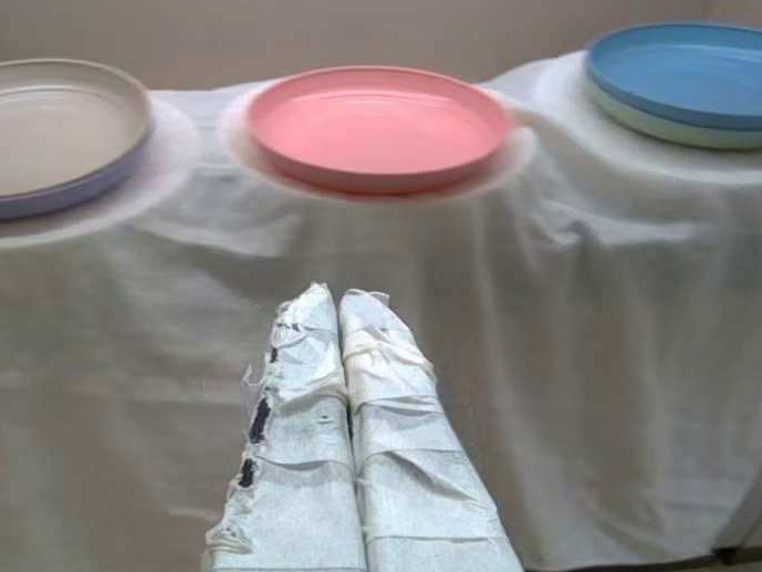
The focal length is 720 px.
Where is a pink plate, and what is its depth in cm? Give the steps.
Pixel: (366, 130)
Opposite edges: (249, 130), (510, 130)
Size in the image = 510 - 249 = 261 px
Physical size: about 19.5 cm
Depth = focal length * physical size / size in the image = 720 * 19.5 / 261 = 53.8 cm
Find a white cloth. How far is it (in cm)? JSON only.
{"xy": [622, 284], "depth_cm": 51.1}
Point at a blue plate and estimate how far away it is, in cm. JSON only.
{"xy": [710, 74], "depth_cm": 60.6}
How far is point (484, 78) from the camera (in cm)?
75.0
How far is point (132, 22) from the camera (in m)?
0.69
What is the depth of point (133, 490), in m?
0.48
